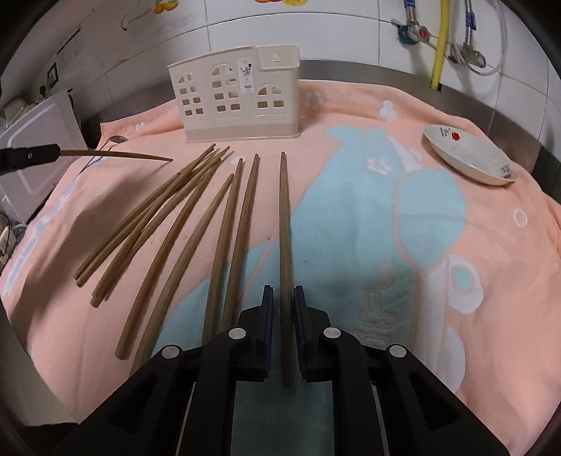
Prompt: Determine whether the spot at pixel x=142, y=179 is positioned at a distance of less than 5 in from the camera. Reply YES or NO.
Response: NO

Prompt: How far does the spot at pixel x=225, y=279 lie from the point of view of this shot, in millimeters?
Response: Approximately 140 mm.

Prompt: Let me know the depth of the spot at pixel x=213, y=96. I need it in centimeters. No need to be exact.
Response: 25 cm, roughly.

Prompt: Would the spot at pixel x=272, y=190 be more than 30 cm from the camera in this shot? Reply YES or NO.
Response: NO

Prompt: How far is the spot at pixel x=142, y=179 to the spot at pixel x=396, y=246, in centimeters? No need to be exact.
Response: Around 31 cm, point to point.

